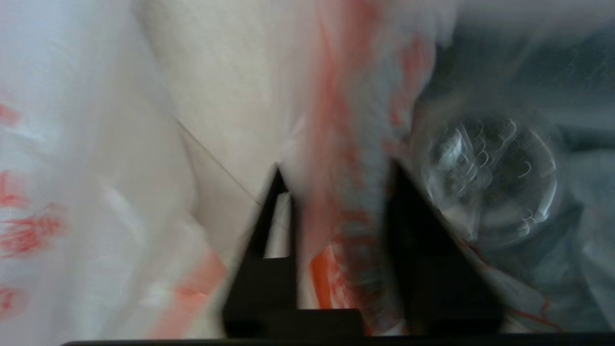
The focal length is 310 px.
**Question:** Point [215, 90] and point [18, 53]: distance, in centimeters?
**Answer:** About 17.7 cm.

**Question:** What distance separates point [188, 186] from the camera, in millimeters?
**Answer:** 362 mm.

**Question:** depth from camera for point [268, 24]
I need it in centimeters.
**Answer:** Close to 35.2 cm.

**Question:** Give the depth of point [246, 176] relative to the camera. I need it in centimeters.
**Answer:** Its depth is about 41.6 cm.

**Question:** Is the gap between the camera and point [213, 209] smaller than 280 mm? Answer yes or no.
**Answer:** no

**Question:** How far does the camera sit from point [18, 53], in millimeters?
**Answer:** The depth is 285 mm.

